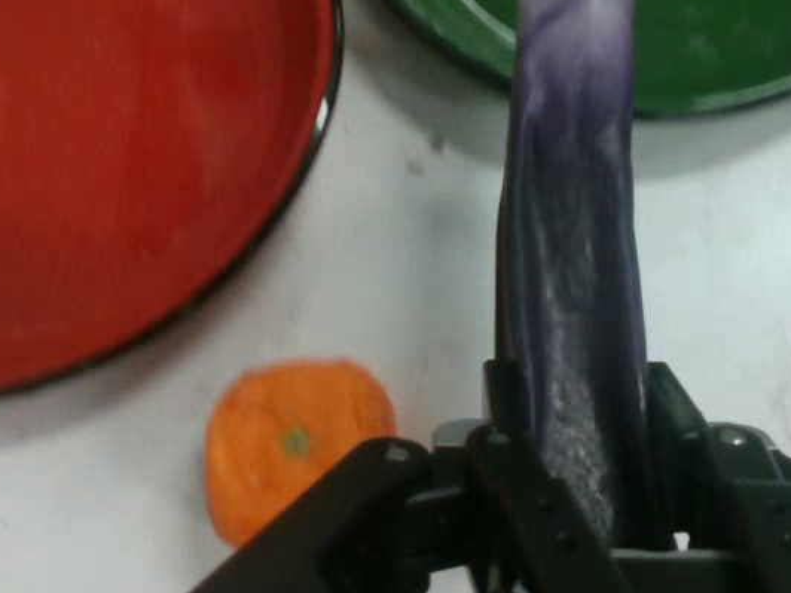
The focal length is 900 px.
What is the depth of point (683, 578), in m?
0.11
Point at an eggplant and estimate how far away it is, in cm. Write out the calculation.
Pixel: (571, 332)
Edge pixels: (498, 224), (632, 218)
Apparent span = √((632 − 498)² + (224 − 218)²) = 134 px
Real span ≈ 2.7 cm
Depth = focal length × real span ÷ apparent span = 900 × 2.7 ÷ 134 = 18.1 cm
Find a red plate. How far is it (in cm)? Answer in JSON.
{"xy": [149, 37], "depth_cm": 33.9}
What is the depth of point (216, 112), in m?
0.33
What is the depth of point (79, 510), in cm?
29.1
